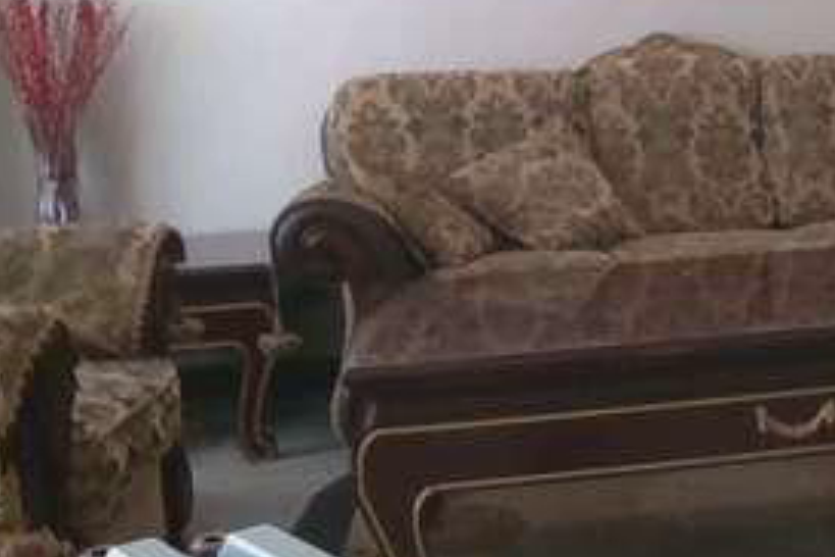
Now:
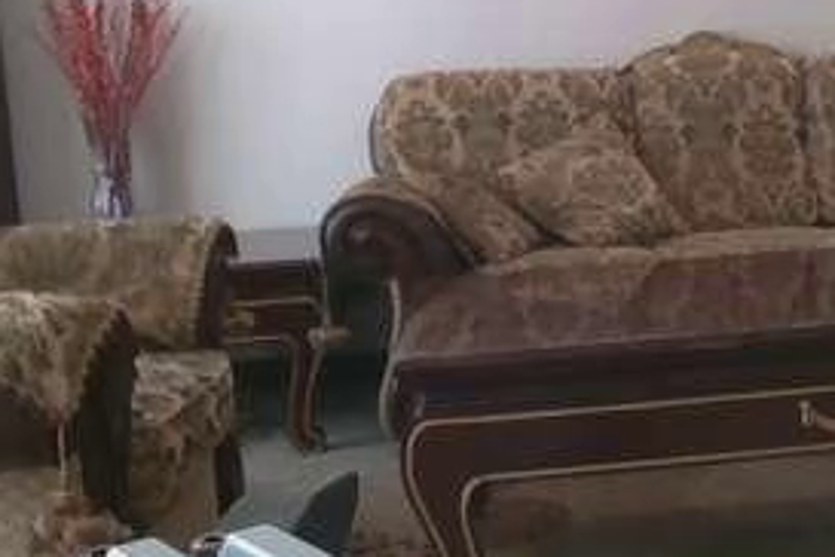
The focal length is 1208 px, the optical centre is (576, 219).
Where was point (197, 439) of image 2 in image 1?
[142, 449]
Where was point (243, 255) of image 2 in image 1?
[191, 260]
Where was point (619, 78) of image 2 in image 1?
[574, 79]
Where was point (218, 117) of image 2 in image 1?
[167, 120]
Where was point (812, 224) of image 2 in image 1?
[767, 227]
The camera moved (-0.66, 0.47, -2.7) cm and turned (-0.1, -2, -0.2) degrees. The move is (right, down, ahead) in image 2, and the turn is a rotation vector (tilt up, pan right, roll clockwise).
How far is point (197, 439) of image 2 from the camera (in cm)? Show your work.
In image 1: (142, 449)
Lens distortion: small
Corrected for the turn = (142, 449) rotated by (0.1, 2, 0.2) degrees = (188, 443)
Disparity in x = 188 - 197 = -9 px, too small to triangulate
Depth by eye ≈ 192.0 cm
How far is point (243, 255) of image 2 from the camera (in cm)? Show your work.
In image 1: (191, 260)
Lens distortion: small
Corrected for the turn = (191, 260) rotated by (0.1, 2, 0.2) degrees = (237, 256)
Disparity in x = 237 - 243 = -6 px, too small to triangulate
Depth by eye ≈ 308.6 cm
